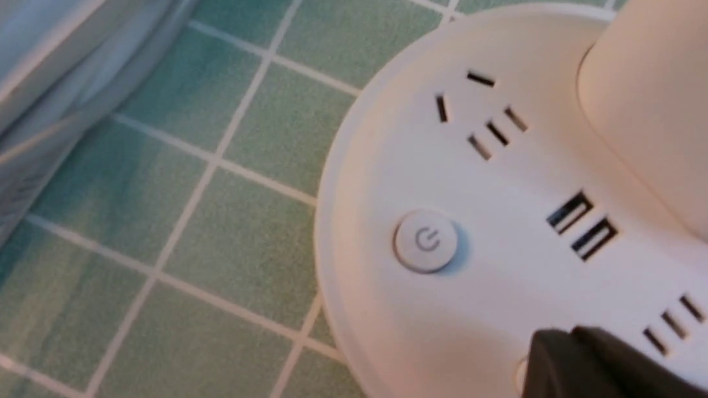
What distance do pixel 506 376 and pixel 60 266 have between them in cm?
12.5

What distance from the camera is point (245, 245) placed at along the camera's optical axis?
171 millimetres

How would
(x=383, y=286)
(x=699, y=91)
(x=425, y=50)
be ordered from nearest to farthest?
(x=699, y=91) < (x=383, y=286) < (x=425, y=50)

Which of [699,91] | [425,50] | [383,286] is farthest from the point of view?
[425,50]

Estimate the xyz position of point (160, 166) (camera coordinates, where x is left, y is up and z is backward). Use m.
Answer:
(0.058, 0.010, -0.176)

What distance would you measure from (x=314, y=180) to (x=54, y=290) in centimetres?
8.0

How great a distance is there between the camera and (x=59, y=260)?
0.550 ft

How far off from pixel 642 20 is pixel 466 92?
0.043 metres

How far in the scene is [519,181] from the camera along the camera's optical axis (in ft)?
0.484

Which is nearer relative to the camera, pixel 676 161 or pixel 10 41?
pixel 676 161

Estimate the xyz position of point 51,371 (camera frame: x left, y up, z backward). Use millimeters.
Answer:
(83, -47, -160)

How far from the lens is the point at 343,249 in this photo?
144 millimetres

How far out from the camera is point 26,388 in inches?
6.22

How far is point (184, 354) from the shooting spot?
0.531 ft

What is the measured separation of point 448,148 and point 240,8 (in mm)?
88

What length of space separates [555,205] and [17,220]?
149 mm

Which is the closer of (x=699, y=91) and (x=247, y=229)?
(x=699, y=91)

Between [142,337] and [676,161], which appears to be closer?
[676,161]

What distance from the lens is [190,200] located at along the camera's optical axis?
6.84 inches

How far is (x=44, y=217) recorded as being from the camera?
171mm

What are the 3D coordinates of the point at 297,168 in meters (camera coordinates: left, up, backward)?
(0.017, 0.009, -0.178)

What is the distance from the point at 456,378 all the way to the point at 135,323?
0.295 feet

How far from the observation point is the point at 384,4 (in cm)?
19.3
